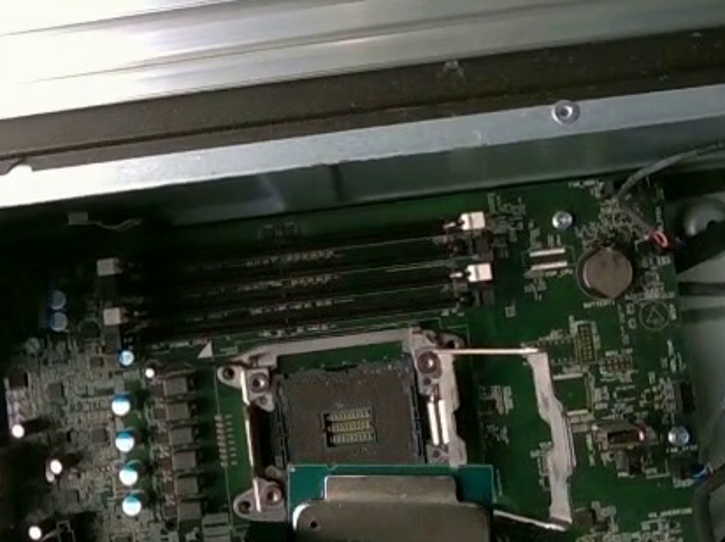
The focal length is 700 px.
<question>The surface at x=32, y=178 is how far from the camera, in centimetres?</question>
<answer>I'd say 14.3 cm.</answer>
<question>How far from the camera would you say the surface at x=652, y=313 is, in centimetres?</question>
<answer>Depth: 29.2 cm.</answer>
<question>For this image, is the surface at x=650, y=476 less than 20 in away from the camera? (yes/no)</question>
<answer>yes</answer>
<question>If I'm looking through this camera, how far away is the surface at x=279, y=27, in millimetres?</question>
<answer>About 318 mm from the camera.</answer>
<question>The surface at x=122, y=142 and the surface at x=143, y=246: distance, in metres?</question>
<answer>About 0.154 m.</answer>
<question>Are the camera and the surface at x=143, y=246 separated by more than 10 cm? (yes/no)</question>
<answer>yes</answer>
